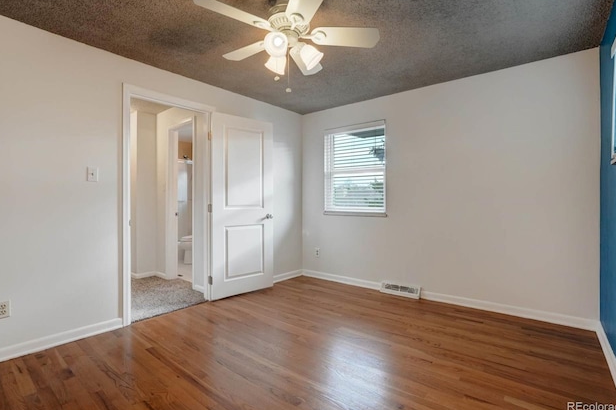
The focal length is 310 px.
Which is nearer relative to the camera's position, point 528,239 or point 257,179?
point 528,239

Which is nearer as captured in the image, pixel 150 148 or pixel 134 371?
pixel 134 371

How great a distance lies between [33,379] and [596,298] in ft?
13.8

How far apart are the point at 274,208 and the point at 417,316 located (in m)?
2.24

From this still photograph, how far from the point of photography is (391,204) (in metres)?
3.78

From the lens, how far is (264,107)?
13.6 ft

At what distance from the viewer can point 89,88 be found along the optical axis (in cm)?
261

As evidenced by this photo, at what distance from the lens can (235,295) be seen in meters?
3.66

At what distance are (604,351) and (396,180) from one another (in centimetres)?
229

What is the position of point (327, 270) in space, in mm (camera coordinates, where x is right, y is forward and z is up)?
(280, 4420, -927)

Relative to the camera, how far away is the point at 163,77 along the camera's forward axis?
3.09m

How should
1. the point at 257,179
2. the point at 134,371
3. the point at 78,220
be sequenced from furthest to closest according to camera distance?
the point at 257,179, the point at 78,220, the point at 134,371

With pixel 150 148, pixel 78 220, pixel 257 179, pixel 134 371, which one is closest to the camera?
pixel 134 371

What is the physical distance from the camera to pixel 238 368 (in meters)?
2.08

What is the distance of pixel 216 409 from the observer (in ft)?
5.50

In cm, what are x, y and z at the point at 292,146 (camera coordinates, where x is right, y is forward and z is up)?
(-22, 457, 86)

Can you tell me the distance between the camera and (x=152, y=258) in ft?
15.2

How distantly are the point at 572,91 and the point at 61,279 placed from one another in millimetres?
4520

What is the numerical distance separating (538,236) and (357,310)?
1834 mm

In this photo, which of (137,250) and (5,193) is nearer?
(5,193)

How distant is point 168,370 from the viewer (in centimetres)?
206

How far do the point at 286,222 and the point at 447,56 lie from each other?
2.81 meters

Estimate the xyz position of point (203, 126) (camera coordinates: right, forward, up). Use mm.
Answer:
(-1223, 3665, 922)
